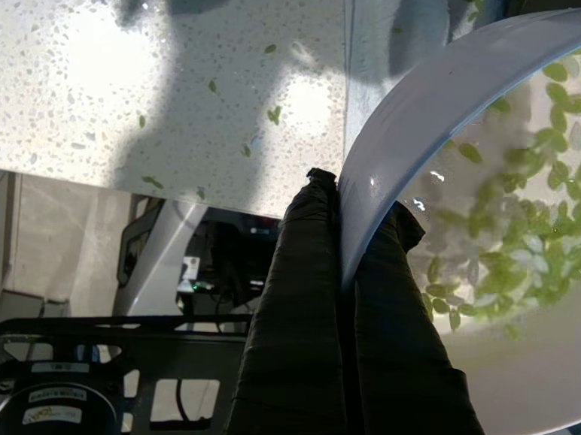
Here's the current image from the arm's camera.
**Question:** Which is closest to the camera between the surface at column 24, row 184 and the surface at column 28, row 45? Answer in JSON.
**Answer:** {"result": "surface at column 28, row 45"}

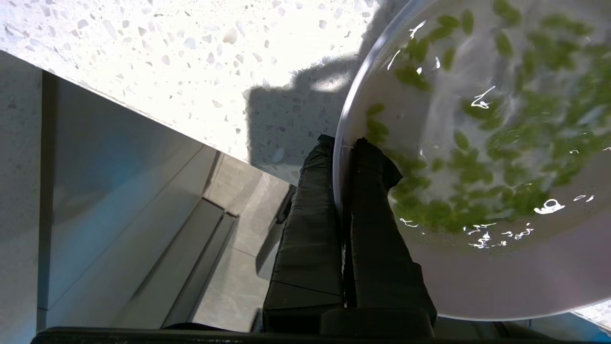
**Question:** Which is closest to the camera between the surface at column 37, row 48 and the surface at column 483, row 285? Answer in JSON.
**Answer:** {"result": "surface at column 37, row 48"}

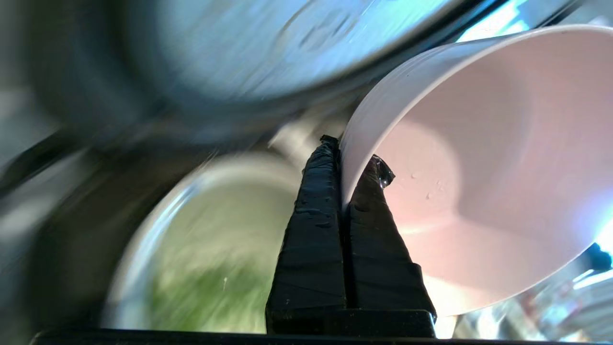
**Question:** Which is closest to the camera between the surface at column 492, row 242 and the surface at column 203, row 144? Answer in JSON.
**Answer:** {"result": "surface at column 492, row 242"}

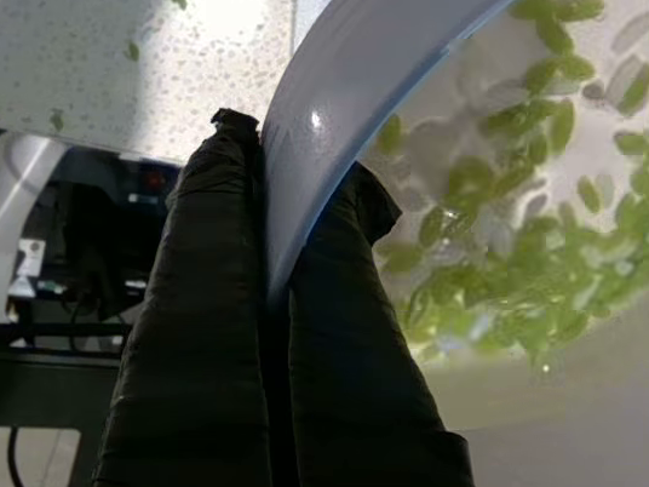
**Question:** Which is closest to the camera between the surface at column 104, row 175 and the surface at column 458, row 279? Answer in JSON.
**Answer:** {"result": "surface at column 458, row 279"}

